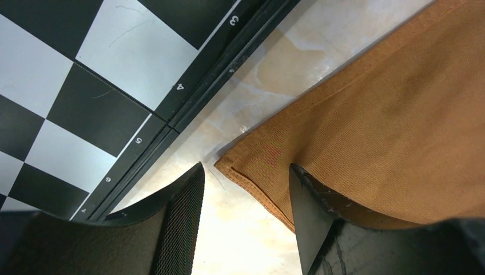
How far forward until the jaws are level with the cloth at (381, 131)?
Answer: 1.1 centimetres.
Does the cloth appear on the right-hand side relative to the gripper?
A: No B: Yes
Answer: B
